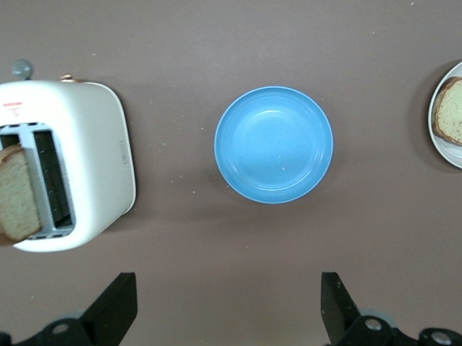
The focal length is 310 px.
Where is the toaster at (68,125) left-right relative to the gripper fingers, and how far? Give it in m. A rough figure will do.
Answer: Just about 0.21 m to the left.
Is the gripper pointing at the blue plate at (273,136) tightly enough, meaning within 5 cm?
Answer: no
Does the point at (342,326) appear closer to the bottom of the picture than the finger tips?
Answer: Yes.
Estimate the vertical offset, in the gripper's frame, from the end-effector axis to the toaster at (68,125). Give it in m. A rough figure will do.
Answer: The up/down offset of the toaster at (68,125) from the tool axis, in the gripper frame, is 0.09 m up.
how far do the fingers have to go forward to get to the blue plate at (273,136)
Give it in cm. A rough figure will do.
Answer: Estimated 38 cm.
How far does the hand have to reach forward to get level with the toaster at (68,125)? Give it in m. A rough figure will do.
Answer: About 0.22 m, forward only.
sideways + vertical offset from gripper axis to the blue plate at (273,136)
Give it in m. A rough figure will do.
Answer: Move 0.05 m to the right and 0.07 m up.
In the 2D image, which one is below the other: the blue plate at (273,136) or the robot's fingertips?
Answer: The robot's fingertips appear below the blue plate at (273,136) in the 2D image.
